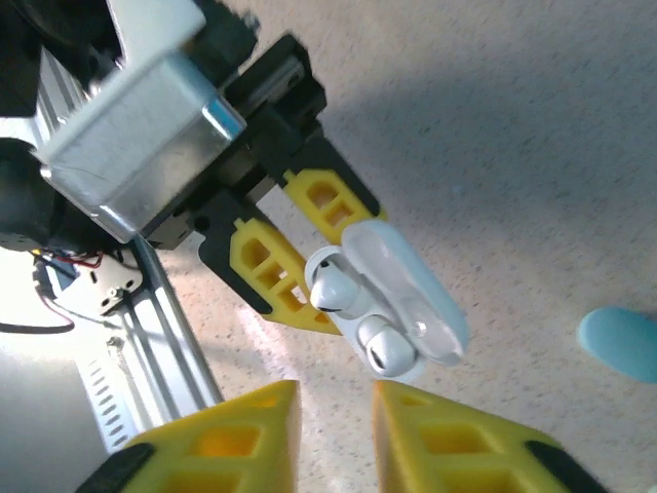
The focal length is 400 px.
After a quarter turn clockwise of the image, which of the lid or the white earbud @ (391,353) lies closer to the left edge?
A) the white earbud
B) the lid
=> A
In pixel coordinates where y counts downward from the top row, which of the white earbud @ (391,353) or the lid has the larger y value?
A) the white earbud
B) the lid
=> A
